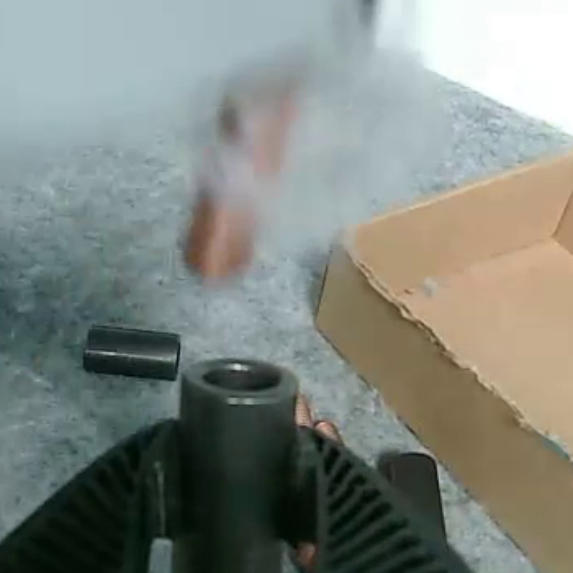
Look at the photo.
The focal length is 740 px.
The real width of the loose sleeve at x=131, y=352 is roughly 0.020 meters.
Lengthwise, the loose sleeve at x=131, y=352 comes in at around 0.036 meters.
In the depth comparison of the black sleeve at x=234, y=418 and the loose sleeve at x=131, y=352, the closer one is the black sleeve.
